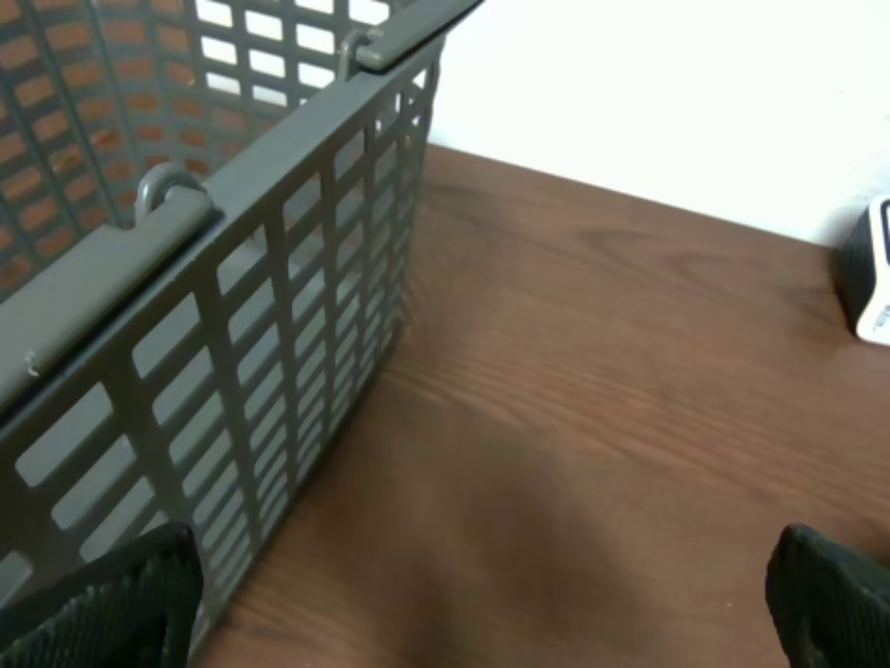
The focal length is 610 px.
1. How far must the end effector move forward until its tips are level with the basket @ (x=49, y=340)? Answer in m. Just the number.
0.027
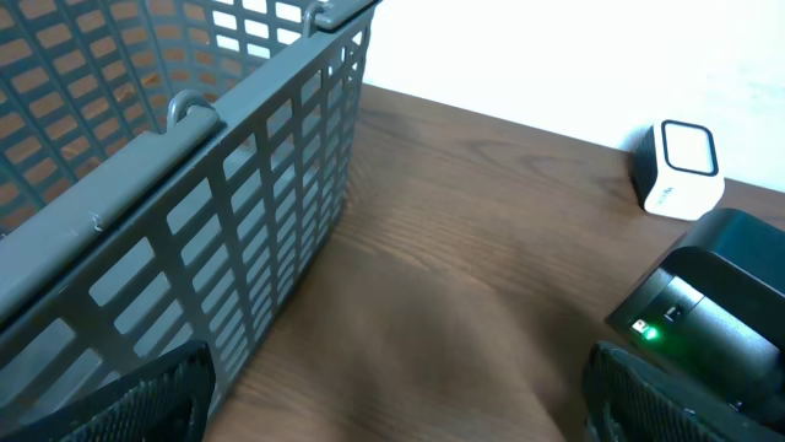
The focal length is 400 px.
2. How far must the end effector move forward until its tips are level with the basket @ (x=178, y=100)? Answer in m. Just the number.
0.065
